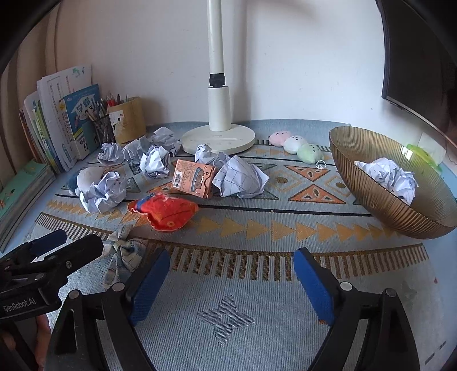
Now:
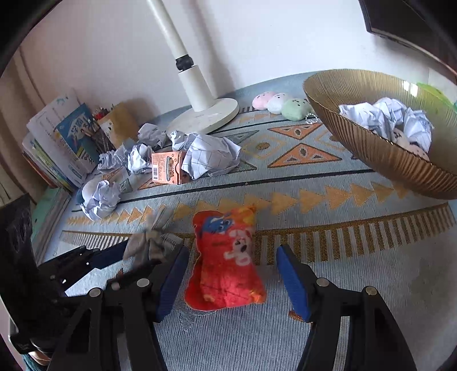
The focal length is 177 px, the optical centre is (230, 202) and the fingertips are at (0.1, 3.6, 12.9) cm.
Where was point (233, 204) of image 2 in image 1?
[261, 227]
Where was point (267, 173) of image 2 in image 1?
[288, 205]
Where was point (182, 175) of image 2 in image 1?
[209, 189]
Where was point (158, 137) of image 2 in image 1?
[174, 145]
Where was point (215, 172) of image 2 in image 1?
[243, 195]
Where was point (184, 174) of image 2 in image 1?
[211, 189]
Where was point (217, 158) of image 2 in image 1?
[250, 182]
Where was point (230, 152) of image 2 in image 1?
[258, 179]
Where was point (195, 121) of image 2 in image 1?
[213, 140]
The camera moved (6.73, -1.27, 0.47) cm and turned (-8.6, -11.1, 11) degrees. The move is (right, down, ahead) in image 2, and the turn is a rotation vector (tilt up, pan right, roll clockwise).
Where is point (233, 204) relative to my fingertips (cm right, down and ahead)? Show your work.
Match in image 1: (261, 227)
Lens distortion: small
Without the rotation = (261, 227) rotated by (8.6, 11.1, -11) degrees = (299, 191)
Disparity in x = 299 - 233 = 66 px
Pixels from centre = 299 - 230 = 69 px
Depth = (focal length × move right - pixels from centre × move ahead) / disparity = (177 × 6.73 - 69 × 0.47) / 66 = (1191.21 - 32.43) / 66 = 1158.78 / 66 = 17.6 cm
Right of the camera = (x - centre x) × depth / focal length = (233 - 230) × 17.6 / 177 = 0.3 cm
Down from the camera = (y - centre y) × depth / focal length = (204 - 202) × 17.6 / 177 = 0.2 cm
Offset = (right, down, depth) - fingertips = (0.3, 0.2, 17.6) - (0.1, 3.6, 12.9) = (0.2, -3.4, 4.7) cm
Is that point where the fingertips would close? no
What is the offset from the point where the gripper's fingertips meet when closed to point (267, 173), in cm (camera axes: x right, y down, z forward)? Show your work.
Match in image 1: (288, 205)
Lens distortion: small
Without the rotation = (288, 205) rotated by (8.6, 11.1, -11) degrees = (327, 162)
Disparity in x = 327 - 267 = 60 px
Pixels from centre = 327 - 230 = 97 px
Depth = (focal length × move right - pixels from centre × move ahead) / disparity = (177 × 6.73 - 97 × 0.47) / 60 = (1191.21 - 45.59) / 60 = 1145.62 / 60 = 19.1 cm
Right of the camera ≈ 4.1 cm
Down from the camera ≈ -3.2 cm
Offset = (right, down, depth) - fingertips = (4.1, -3.2, 19.1) - (0.1, 3.6, 12.9) = (4.0, -6.8, 6.2) cm
Is that point where the fingertips would close? no
